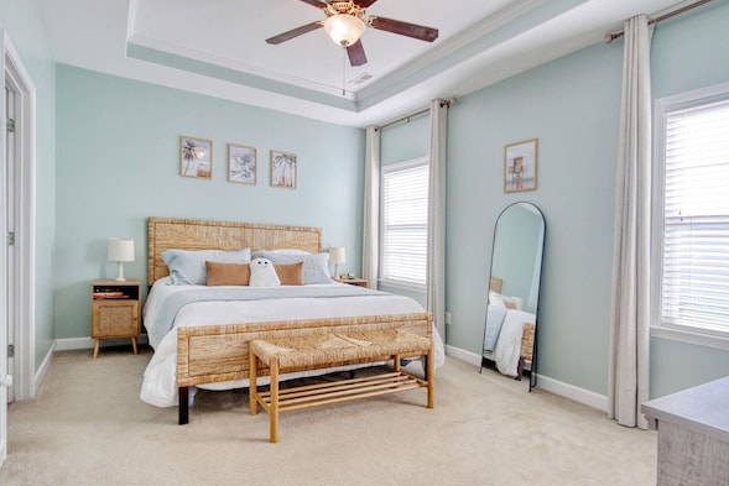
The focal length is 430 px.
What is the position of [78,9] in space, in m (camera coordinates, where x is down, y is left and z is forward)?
(-1.65, 2.01, 3.02)

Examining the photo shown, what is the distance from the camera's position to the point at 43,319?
11.2 ft

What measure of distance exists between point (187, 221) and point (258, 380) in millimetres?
2425

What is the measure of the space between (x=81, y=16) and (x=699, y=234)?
175 inches

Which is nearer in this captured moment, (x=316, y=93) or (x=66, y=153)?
(x=66, y=153)

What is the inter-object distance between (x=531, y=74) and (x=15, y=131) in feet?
12.8

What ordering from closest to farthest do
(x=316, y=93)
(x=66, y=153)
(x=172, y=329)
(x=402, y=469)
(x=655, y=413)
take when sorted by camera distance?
(x=655, y=413)
(x=402, y=469)
(x=172, y=329)
(x=66, y=153)
(x=316, y=93)

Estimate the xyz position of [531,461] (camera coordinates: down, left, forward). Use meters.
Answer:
(1.12, -0.86, 2.20)

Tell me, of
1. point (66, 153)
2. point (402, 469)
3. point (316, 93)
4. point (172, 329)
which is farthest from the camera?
point (316, 93)

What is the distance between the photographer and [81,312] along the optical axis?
417cm

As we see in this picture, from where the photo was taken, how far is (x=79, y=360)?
3.80 meters

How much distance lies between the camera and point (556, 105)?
11.5 feet

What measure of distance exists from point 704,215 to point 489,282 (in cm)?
175

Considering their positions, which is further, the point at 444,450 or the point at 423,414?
the point at 423,414

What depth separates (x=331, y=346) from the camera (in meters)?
2.66

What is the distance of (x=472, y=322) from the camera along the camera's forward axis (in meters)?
4.24

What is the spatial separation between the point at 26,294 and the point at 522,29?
3847mm

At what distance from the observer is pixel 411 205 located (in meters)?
5.16

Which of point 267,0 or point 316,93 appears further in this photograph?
point 316,93

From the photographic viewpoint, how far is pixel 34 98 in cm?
289

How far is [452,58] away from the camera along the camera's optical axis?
3.76m

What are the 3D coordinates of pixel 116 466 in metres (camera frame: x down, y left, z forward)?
(1.07, 1.19, 2.05)

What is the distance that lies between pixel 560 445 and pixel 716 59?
2454 millimetres
